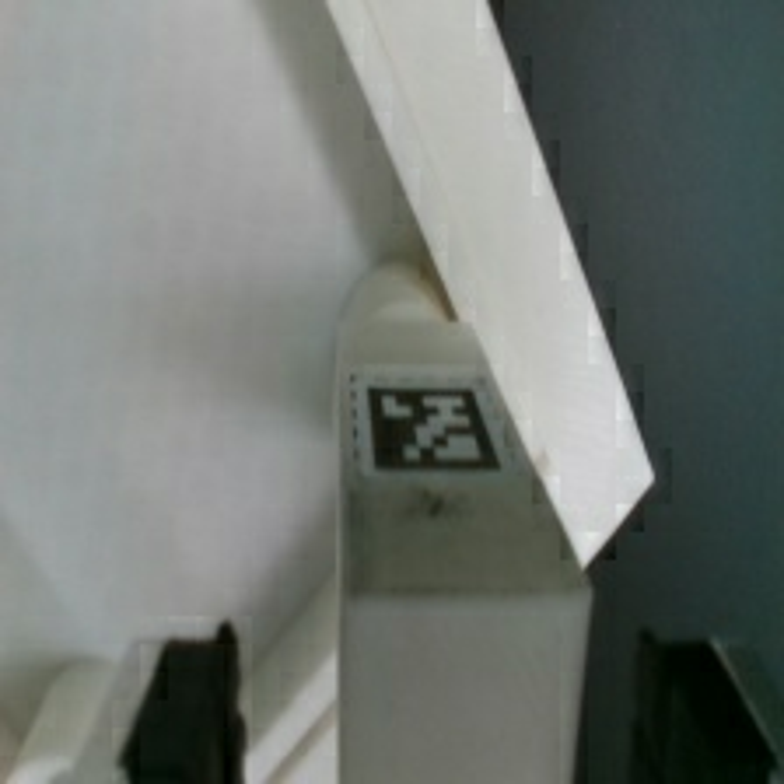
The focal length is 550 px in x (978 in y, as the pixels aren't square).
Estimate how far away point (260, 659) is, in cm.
17.0
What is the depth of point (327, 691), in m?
0.14
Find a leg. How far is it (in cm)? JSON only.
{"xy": [449, 526], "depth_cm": 7.5}
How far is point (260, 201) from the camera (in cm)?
14.4
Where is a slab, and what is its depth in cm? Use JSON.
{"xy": [159, 281], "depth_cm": 14.6}
